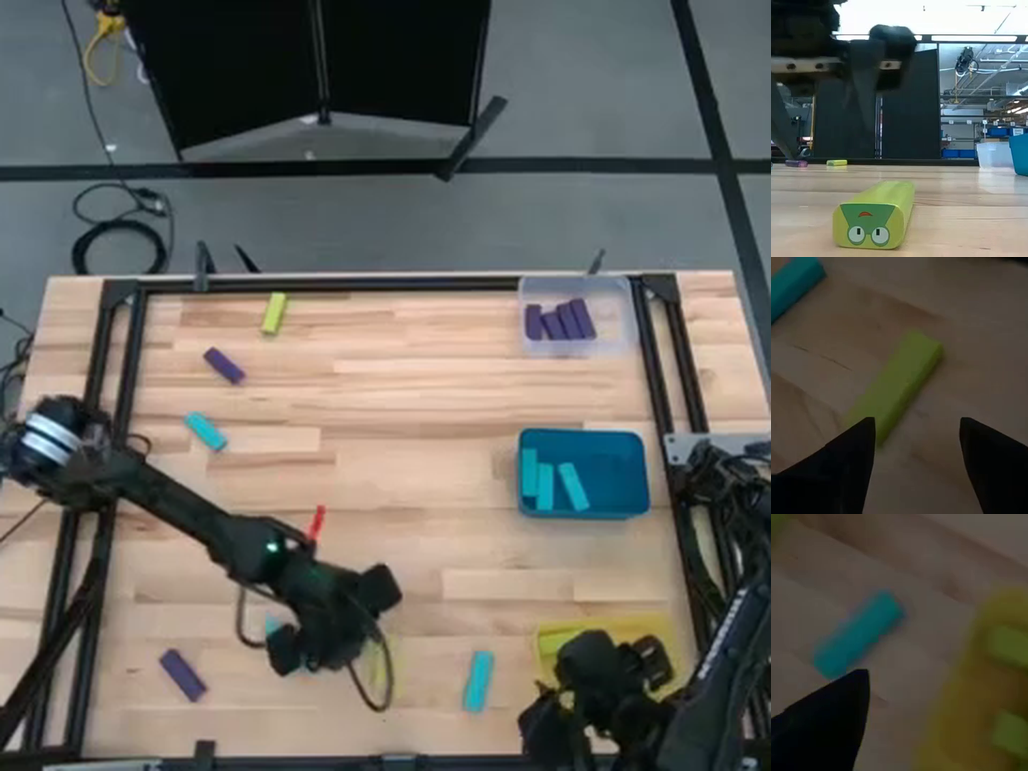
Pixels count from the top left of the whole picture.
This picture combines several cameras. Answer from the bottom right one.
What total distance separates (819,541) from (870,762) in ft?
0.590

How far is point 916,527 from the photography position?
25.9 cm

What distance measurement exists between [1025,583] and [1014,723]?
0.103m

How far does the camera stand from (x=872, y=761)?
24.9 cm

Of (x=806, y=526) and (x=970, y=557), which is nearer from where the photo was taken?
(x=970, y=557)

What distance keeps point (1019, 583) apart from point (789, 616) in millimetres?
184

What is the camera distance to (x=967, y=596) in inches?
9.70

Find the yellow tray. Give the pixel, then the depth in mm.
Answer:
[937, 733], 242 mm

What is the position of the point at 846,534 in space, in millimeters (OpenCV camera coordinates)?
(-43, -89, 269)

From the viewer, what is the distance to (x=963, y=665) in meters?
0.242

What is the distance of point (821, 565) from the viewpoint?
27.1 cm

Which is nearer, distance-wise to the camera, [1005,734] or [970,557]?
[1005,734]

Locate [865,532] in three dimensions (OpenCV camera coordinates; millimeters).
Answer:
(-27, -90, 266)

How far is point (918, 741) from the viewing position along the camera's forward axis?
0.244 m

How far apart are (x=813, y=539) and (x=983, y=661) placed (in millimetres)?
170

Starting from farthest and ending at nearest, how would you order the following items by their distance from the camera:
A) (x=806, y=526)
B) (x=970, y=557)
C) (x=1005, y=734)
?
(x=806, y=526) → (x=970, y=557) → (x=1005, y=734)

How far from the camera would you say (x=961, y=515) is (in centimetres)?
25.3

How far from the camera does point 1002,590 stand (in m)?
0.242
